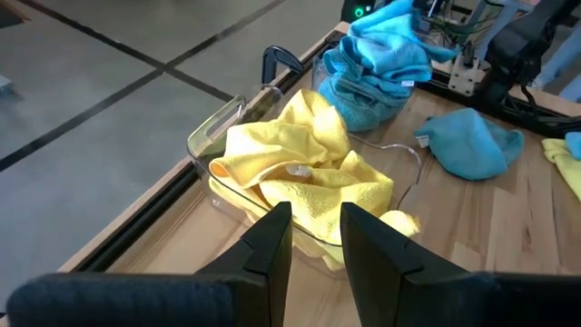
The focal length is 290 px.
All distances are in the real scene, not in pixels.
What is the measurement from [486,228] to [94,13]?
3123mm

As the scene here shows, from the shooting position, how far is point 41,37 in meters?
2.139

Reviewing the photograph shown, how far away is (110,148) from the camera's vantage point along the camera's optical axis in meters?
1.546

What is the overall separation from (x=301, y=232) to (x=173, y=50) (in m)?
2.306

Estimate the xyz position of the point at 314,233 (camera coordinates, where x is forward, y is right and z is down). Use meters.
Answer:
(0.305, 0.023, 0.070)

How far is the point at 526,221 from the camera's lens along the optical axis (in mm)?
447

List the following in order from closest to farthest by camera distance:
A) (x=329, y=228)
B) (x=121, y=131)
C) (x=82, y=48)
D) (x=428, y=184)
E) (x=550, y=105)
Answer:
(x=329, y=228) < (x=428, y=184) < (x=550, y=105) < (x=121, y=131) < (x=82, y=48)

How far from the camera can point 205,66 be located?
2120 mm

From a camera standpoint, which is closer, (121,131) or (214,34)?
(121,131)

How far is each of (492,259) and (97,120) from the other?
1921 mm

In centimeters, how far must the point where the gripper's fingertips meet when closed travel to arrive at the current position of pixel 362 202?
21.0

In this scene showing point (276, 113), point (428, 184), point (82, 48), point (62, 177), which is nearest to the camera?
point (428, 184)

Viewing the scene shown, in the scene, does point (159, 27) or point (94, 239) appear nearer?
point (94, 239)

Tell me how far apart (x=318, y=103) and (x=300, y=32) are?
2.446 meters

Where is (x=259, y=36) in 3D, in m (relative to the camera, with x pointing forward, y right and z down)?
(2.479, -0.281, -1.093)

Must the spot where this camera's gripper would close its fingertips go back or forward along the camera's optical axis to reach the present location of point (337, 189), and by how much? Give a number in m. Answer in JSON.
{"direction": "forward", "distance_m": 0.217}

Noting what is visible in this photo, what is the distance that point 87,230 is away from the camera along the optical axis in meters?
1.252

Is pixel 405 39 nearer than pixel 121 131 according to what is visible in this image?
Yes

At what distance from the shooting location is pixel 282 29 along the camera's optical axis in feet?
8.526

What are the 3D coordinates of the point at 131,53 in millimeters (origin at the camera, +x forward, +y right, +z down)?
(2129, -1178, -825)

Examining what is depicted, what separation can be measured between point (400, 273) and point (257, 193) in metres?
0.272

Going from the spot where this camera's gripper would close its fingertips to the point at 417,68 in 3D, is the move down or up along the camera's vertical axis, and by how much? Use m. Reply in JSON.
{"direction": "up", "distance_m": 0.177}

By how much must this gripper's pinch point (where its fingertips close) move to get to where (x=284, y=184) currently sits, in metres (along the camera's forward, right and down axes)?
(0.201, -0.018, 0.001)

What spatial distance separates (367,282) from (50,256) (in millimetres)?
1515

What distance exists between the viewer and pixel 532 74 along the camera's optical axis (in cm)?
53.6

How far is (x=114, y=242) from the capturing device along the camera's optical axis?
1.149 feet

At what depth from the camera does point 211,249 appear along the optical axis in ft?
1.214
